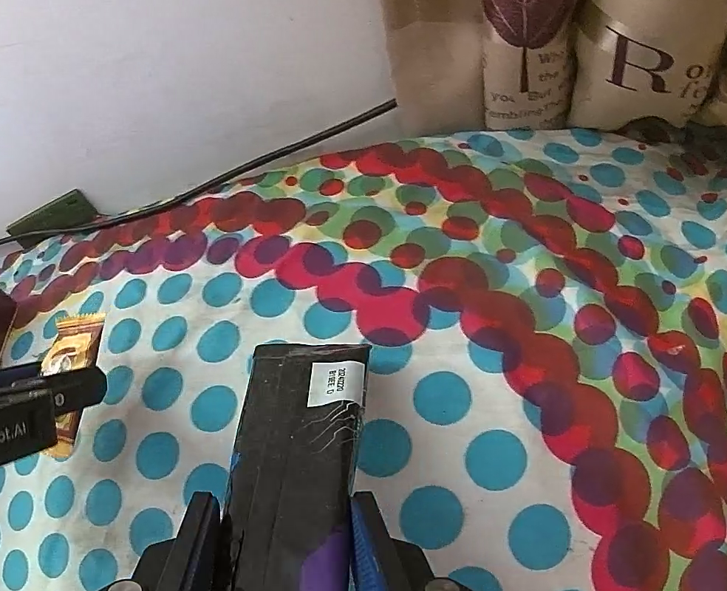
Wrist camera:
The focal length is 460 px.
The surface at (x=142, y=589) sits 6.2 centimeters from the camera.
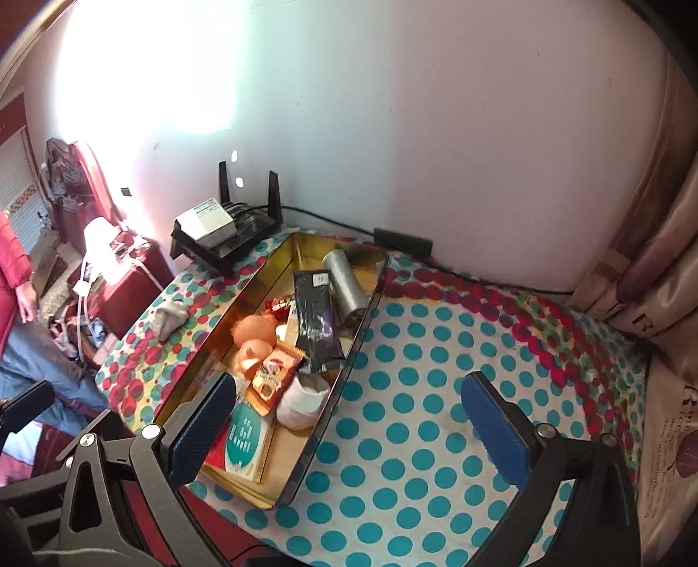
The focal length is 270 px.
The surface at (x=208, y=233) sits 37.1 centimeters from the camera.
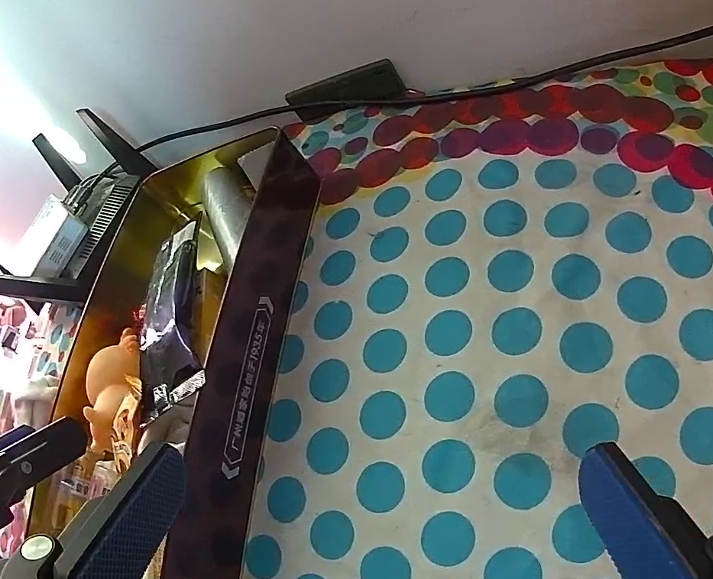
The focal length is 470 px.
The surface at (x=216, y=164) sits 33.2 centimeters from the camera.
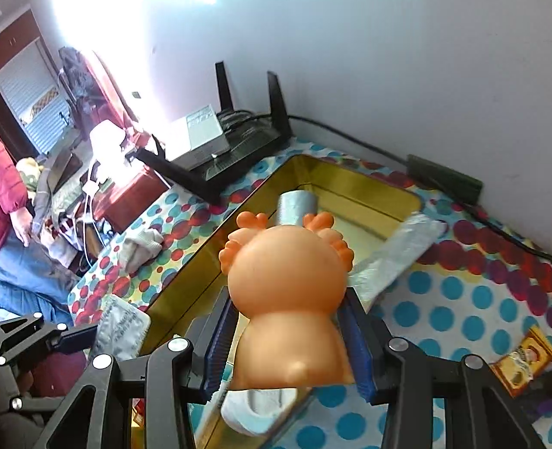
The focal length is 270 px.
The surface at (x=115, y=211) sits 84.2 centimeters from the camera.
